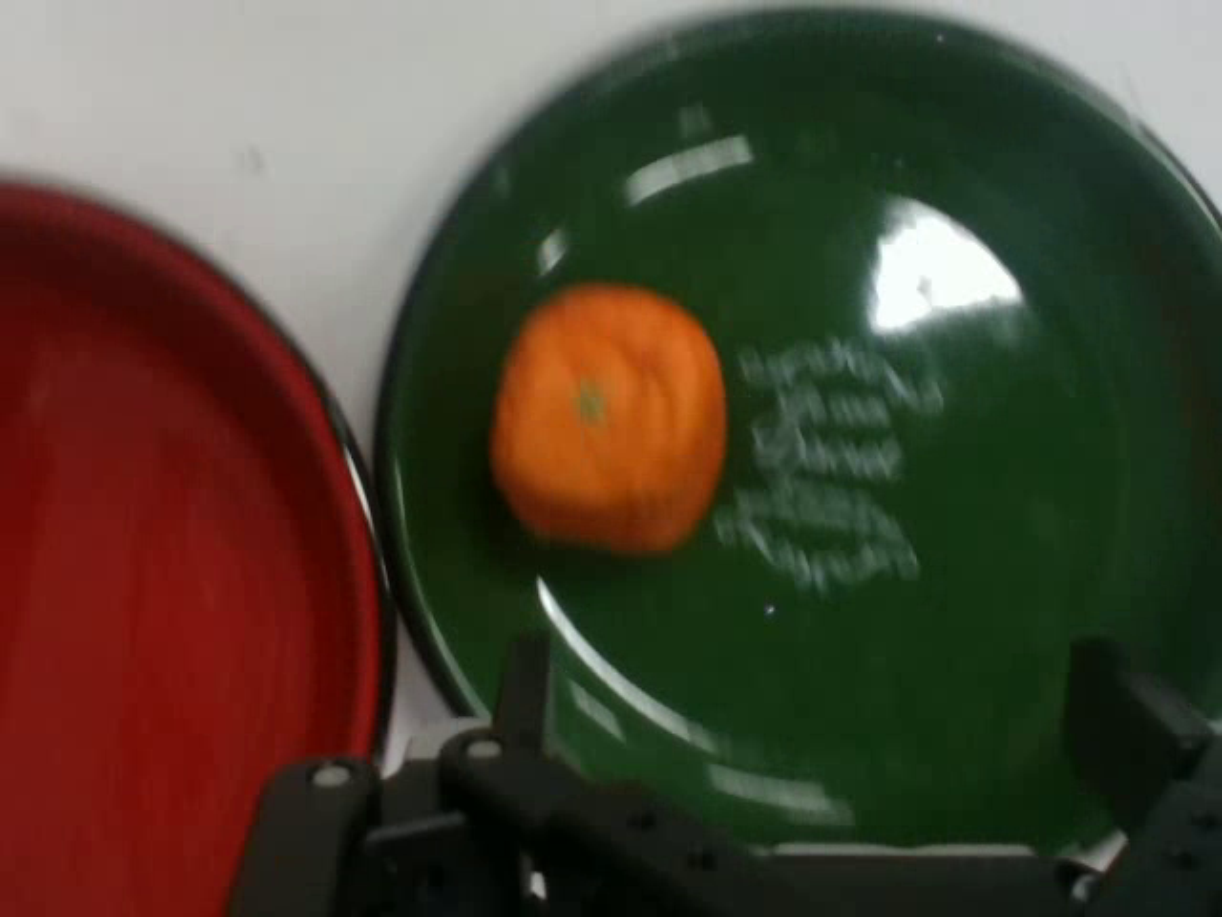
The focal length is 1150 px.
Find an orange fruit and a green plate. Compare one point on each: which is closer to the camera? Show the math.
Orange fruit: pixel (611, 419), depth ≈ 26.6 cm
Green plate: pixel (1032, 610), depth ≈ 30.4 cm
Compare the depths: 26.6 < 30.4
Closer: orange fruit
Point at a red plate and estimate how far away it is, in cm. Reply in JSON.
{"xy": [174, 631], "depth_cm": 31.3}
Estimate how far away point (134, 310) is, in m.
0.313
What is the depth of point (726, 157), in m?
0.322
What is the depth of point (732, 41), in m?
0.305
